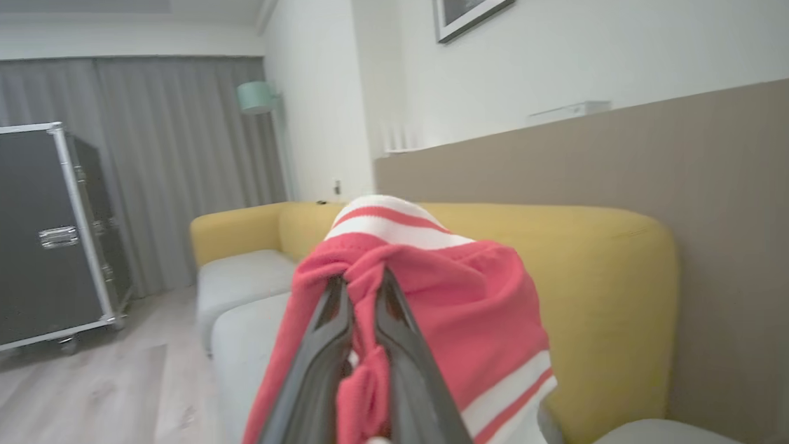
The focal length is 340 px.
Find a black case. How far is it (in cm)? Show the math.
Location: (3, 235)
Endpoints: (9, 127), (31, 343)
Size in the image = sqrt((31 - 9)^2 + (343 - 127)^2) = 217 px
True size: about 118.8 cm
Distance = focal length * true size / size in the image = 340 * 118.8 / 217 = 186.1 cm
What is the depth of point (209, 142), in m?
3.19
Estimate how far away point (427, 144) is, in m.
1.80
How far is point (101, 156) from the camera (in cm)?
279.9
